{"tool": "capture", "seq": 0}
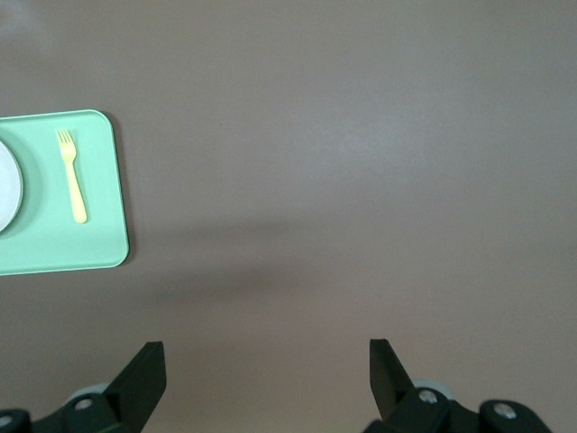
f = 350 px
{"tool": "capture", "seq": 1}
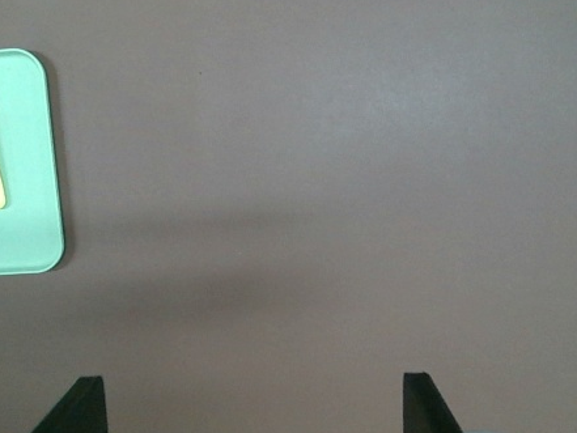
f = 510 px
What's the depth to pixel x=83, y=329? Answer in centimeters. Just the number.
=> 62.6
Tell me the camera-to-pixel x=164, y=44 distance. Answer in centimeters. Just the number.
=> 57.3
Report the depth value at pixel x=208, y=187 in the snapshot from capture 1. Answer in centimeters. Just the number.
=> 59.5
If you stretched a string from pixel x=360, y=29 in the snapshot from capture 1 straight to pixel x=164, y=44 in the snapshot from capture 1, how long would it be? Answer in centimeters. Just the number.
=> 22.5
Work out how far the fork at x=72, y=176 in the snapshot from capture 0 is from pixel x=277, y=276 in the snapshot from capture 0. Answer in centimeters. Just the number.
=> 38.4
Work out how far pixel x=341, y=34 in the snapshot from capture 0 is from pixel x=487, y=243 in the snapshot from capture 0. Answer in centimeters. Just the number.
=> 41.4
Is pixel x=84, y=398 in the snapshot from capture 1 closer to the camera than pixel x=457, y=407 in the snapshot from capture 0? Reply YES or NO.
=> NO
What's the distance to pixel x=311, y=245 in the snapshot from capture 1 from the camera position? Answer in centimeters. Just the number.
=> 60.0
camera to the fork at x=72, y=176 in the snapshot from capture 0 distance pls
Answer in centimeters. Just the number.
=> 58.4
